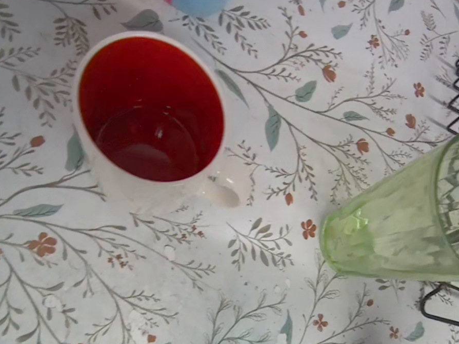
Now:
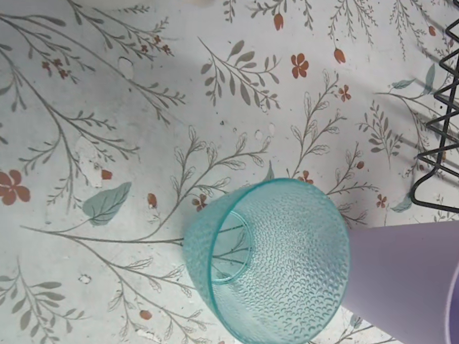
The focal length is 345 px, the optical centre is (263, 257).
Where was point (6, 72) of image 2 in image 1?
[81, 269]
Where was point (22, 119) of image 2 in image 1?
[90, 303]
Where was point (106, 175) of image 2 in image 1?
[151, 338]
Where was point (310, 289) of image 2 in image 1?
out of view
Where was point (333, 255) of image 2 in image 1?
out of view
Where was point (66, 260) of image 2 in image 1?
out of view
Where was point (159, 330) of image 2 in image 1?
out of view
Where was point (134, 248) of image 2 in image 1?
out of view
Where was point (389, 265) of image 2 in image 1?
out of view
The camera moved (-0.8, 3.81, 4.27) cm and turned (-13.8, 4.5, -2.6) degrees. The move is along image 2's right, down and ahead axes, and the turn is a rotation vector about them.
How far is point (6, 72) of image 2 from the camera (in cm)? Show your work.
In image 1: (81, 269)
Lens distortion: small, but non-square pixels can throw off triangulation
Depth: about 18.5 cm
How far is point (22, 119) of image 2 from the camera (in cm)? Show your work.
In image 1: (90, 303)
Lens distortion: small, but non-square pixels can throw off triangulation
Depth: about 19.1 cm
